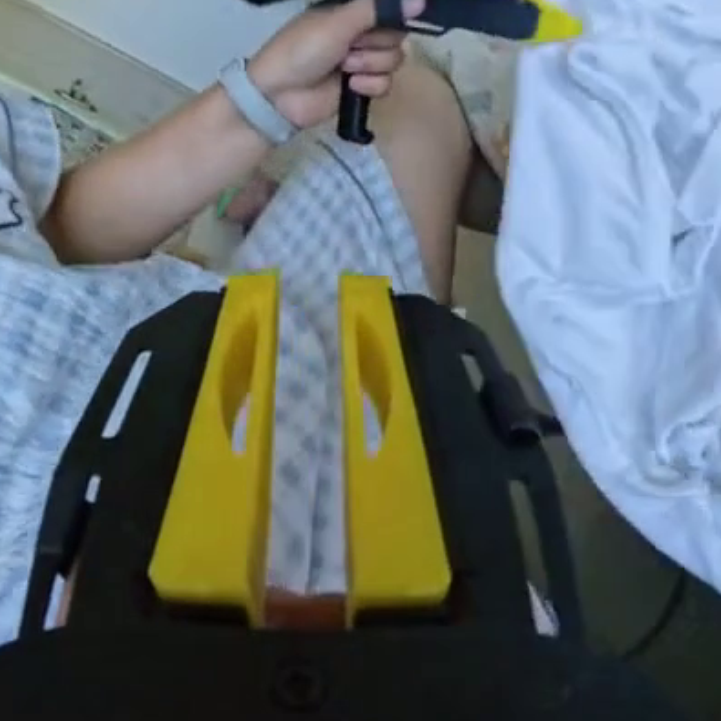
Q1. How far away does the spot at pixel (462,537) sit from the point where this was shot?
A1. 69 mm

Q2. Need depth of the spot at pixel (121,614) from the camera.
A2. 56 mm

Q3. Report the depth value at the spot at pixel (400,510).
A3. 72 mm

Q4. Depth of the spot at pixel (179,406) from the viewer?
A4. 82 mm

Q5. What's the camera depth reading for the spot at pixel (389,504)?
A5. 73 mm

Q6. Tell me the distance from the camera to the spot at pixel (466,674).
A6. 51 mm

